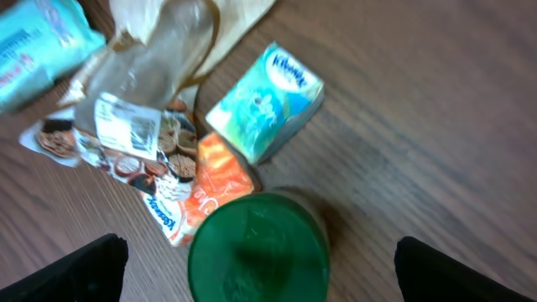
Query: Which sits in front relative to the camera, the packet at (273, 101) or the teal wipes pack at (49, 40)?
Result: packet
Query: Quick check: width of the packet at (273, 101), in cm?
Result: 7.1
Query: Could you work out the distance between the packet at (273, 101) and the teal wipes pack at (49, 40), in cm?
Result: 21.7
